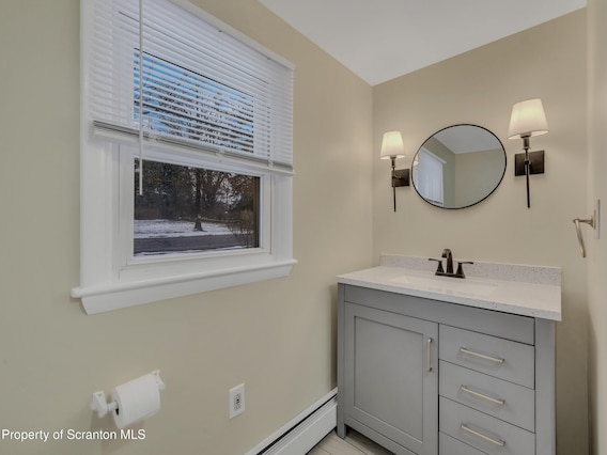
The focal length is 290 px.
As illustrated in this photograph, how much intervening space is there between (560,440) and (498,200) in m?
1.29

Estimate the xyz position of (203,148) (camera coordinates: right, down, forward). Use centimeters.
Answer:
(-40, -31, 114)

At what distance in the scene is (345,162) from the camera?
196cm

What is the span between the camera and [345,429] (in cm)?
173

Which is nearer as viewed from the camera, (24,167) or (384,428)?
(24,167)

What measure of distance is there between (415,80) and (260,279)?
1.74 m

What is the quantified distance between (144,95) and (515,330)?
1667 millimetres

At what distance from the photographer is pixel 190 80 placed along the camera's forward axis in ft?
3.77

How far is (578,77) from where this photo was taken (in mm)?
1466

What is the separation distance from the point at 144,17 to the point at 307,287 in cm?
140

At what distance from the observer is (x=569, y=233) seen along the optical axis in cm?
149

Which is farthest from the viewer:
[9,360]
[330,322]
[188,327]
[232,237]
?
[330,322]

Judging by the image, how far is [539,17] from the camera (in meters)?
1.51

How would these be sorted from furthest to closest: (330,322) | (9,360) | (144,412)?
1. (330,322)
2. (144,412)
3. (9,360)

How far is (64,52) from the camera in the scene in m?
0.83

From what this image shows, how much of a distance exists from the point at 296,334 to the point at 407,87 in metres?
1.84

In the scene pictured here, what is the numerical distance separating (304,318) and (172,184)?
1012 millimetres

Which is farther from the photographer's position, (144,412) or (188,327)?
(188,327)

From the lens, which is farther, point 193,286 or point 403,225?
point 403,225

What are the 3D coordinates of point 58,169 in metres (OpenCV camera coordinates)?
(-0.71, -0.17, 0.82)

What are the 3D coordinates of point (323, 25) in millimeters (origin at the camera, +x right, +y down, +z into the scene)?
(107, -1105, 1560)

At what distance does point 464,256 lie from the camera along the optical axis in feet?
5.94

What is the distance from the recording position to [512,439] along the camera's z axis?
3.77ft
